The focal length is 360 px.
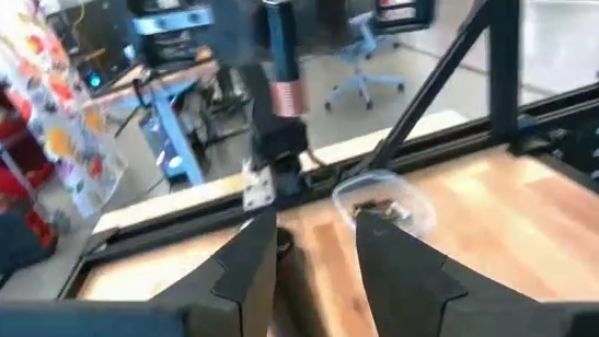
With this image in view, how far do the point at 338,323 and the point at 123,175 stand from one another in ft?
8.867

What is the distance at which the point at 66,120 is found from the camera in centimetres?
224.1

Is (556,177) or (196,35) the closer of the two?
(196,35)

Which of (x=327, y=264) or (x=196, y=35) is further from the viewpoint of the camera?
(x=327, y=264)

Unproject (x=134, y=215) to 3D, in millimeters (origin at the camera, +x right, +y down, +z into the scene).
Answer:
(-306, 86, 644)

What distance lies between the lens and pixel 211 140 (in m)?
2.721

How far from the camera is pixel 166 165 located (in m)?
2.237

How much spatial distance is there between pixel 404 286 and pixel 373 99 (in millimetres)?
2864

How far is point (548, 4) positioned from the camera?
359.2cm

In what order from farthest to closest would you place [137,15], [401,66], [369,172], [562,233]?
[401,66], [369,172], [562,233], [137,15]

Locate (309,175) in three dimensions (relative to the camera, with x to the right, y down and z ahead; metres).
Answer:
(0.015, 0.011, 0.577)

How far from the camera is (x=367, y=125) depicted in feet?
8.062

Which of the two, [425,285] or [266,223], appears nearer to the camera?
[425,285]

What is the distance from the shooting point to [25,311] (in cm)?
3.4

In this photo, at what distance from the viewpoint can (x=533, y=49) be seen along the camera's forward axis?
2.707 meters

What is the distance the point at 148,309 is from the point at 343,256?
43.4 cm

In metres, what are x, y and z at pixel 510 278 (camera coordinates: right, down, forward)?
(0.214, 0.112, 0.365)

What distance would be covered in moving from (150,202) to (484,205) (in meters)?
0.567

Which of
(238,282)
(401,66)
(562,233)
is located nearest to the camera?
(238,282)

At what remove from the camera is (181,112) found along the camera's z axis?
79.38 inches

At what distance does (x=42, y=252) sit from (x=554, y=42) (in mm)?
3813

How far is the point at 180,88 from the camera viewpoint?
5.949ft

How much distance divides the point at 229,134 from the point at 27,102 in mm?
1353
